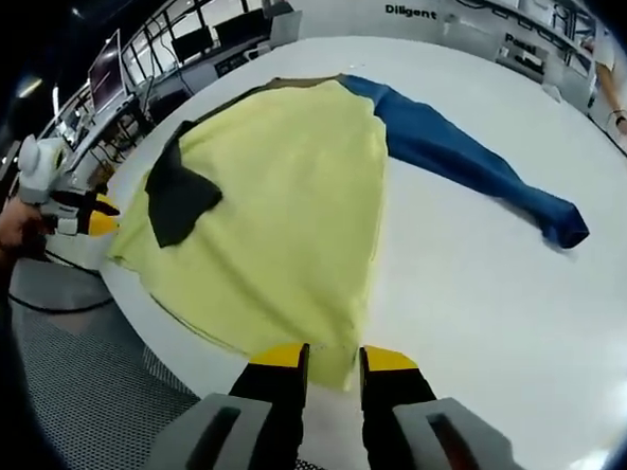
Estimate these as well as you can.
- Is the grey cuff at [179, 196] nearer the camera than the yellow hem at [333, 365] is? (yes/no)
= no
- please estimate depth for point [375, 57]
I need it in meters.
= 0.420
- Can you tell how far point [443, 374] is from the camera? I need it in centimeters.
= 9.9
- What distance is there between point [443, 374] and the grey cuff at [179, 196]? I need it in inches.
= 11.1
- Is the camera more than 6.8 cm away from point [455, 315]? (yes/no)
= yes
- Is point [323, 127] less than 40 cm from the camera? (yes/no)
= yes
